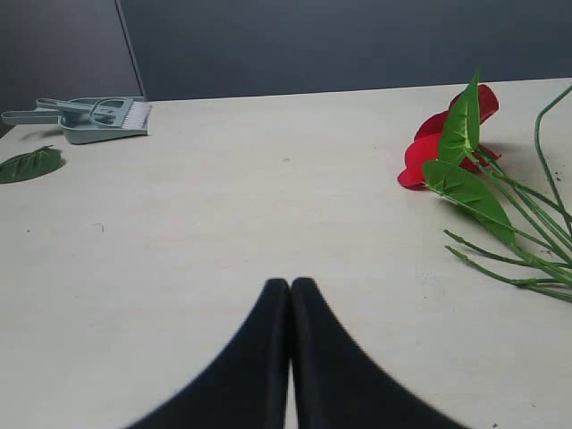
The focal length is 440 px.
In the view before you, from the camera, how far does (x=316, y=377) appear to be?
0.071 meters

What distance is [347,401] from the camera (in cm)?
6.4

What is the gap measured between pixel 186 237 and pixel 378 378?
1.119 feet

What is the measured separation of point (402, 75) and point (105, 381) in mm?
677

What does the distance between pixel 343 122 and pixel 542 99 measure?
27.5cm

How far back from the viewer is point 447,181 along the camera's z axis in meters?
0.386

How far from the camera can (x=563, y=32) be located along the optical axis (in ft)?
2.337

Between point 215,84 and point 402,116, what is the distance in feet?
1.278

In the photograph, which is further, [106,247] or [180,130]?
[180,130]

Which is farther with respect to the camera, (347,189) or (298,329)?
(347,189)

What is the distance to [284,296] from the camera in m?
0.103

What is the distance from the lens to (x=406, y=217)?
1.328ft

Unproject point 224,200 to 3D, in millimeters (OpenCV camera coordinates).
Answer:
(-60, 6, 443)

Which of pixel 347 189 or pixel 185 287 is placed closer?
pixel 185 287

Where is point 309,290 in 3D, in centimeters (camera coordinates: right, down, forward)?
(0.6, 2.4, 10.9)

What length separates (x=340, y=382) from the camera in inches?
2.74

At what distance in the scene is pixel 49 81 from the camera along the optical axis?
2.894ft
